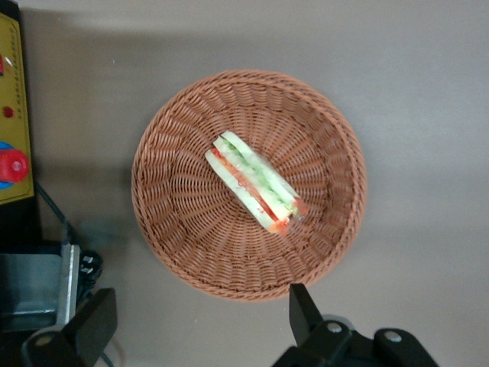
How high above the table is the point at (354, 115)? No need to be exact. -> 0 millimetres
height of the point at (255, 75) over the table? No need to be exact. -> 56 millimetres
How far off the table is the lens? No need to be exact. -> 420 millimetres
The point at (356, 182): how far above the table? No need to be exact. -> 61 millimetres
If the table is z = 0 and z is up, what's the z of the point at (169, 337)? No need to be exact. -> 0 millimetres
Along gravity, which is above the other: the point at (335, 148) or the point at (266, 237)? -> the point at (335, 148)
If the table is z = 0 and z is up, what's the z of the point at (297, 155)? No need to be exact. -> 19 millimetres
